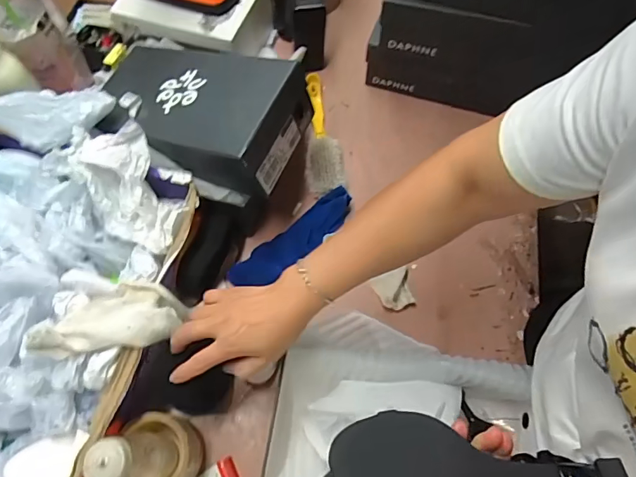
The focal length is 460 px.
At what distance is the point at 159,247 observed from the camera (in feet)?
1.754

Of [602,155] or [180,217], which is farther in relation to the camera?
[180,217]

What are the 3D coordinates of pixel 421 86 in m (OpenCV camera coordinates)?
(0.172, -0.253, 0.772)

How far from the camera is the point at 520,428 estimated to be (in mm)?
556

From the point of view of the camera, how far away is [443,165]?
1.349 ft

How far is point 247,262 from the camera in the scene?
2.126ft

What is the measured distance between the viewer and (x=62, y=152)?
1.718ft

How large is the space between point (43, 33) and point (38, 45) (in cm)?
1.9

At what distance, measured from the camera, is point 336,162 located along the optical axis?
71.7 centimetres

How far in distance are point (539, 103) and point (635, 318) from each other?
0.157m

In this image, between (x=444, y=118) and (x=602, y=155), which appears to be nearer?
(x=602, y=155)

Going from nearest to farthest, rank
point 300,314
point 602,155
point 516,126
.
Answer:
point 602,155 < point 516,126 < point 300,314

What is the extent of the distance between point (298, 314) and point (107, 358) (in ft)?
0.684

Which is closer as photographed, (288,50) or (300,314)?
(300,314)

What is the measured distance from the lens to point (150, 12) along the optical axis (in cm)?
73.3

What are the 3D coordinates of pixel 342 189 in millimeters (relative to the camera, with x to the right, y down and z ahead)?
(35, -73, 687)

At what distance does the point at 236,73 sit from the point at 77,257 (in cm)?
31.2

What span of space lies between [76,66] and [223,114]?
1.238 feet

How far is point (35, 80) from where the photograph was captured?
0.664 m

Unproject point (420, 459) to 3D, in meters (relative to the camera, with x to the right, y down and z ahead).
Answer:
(0.078, 0.170, 0.356)

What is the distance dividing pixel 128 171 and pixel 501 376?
484 millimetres

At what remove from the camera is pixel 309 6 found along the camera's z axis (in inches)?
28.45

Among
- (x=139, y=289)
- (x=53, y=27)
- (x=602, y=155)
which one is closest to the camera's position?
(x=602, y=155)
